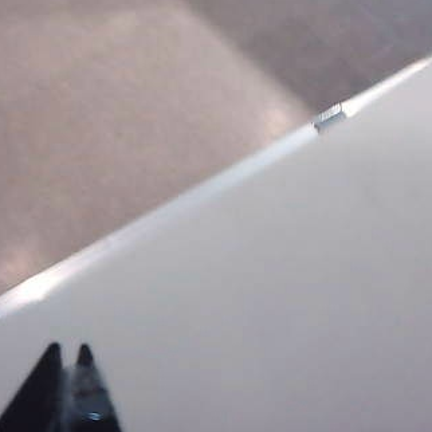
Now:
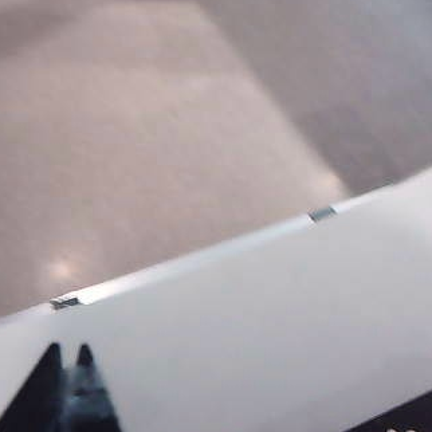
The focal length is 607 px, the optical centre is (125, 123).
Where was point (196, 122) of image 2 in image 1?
[128, 66]
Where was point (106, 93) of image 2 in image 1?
[15, 50]
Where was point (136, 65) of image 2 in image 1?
[45, 12]
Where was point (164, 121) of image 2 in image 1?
[90, 71]
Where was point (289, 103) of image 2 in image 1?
[230, 28]
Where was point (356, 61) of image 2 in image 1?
out of view
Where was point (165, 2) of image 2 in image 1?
out of view
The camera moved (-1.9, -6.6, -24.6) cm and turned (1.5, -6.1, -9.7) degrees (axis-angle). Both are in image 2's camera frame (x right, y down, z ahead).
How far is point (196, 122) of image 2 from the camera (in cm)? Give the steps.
In image 1: (128, 66)
Lens distortion: small
With the camera's turn undone = (128, 66) rotated by (-1.5, 6.1, 9.7) degrees = (201, 88)
Shift in y = 88 - 122 = -34 px
Pixels from centre = 88 - 123 = -35 px
Depth = (focal length · move down - pixels from centre · move ahead) / shift = (607 · (-6.6) - (-35) · (-24.6)) / (-34) = (-4006.2 - 861) / (-34) = -4867.2 / (-34) = 143.2 cm
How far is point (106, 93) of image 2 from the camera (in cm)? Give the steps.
In image 1: (15, 50)
Lens distortion: small
With the camera's turn undone = (15, 50) rotated by (-1.5, 6.1, 9.7) degrees = (93, 55)
Shift in y = 55 - 93 = -38 px
Pixels from centre = 55 - 123 = -68 px
Depth = (focal length · move down - pixels from centre · move ahead) / shift = (607 · (-6.6) - (-68) · (-24.6)) / (-38) = (-4006.2 - 1672.8) / (-38) = -5679 / (-38) = 149.4 cm
